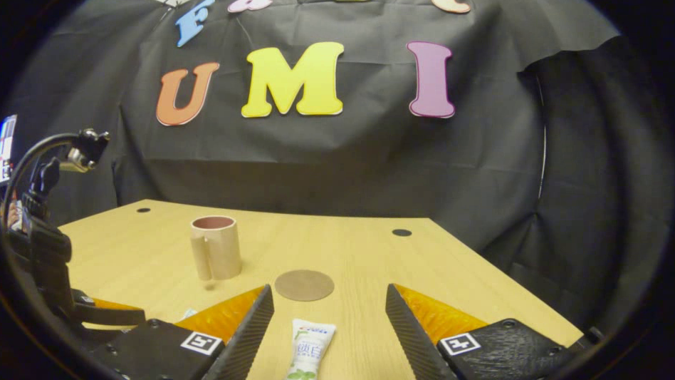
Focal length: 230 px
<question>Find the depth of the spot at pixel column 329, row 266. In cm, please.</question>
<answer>It's about 37.4 centimeters away.</answer>
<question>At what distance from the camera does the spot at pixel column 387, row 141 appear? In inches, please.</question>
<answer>Maybe 25.7 inches.</answer>
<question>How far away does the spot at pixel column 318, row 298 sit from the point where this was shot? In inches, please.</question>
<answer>It's roughly 11.0 inches from the lens.</answer>
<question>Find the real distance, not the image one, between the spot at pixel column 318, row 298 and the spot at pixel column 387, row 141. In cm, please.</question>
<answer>Around 52.7 centimeters, point to point.</answer>
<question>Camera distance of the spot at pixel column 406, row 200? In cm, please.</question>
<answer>The camera is 68.1 centimeters from the spot at pixel column 406, row 200.</answer>
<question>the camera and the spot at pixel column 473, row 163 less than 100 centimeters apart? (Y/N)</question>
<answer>Y</answer>
